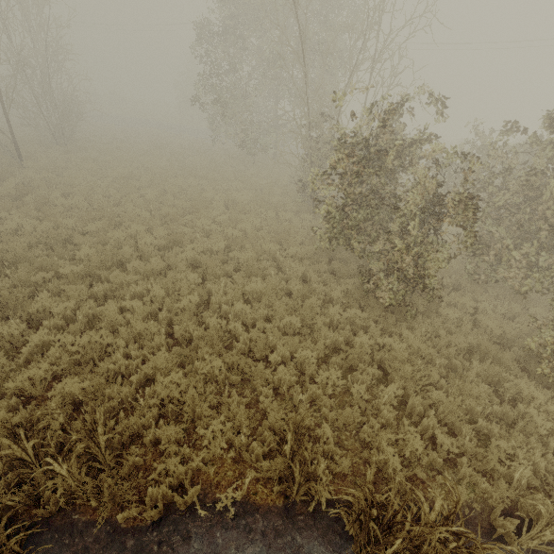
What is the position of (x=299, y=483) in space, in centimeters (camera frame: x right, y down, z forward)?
(32, 288, 418)

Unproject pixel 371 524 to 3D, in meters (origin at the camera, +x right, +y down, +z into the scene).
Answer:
(1.10, 2.86, 3.44)

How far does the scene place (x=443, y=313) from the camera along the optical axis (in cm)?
821

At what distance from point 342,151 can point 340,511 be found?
6679 millimetres

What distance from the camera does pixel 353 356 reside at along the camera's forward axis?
643 cm

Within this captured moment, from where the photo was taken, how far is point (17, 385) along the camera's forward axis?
5.23 m

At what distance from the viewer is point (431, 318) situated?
304 inches

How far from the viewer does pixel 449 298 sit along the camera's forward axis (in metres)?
8.99

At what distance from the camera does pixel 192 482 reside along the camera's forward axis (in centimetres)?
459

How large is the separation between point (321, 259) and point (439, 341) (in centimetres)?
461

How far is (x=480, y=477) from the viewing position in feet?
15.5

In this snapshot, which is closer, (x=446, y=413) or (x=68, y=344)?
(x=446, y=413)

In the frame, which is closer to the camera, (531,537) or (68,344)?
(531,537)

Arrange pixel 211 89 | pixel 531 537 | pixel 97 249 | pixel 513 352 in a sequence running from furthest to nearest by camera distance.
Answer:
pixel 211 89 → pixel 97 249 → pixel 513 352 → pixel 531 537

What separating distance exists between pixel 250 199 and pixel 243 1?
38.9 feet

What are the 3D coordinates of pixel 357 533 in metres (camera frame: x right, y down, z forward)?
(1.05, 3.34, 3.86)

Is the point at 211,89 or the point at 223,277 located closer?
the point at 223,277

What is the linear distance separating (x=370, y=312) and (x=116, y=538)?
21.6 ft

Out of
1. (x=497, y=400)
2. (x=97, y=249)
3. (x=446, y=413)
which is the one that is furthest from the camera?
(x=97, y=249)

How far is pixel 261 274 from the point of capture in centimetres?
969

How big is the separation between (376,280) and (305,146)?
773 cm

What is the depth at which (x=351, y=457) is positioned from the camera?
5.07 meters
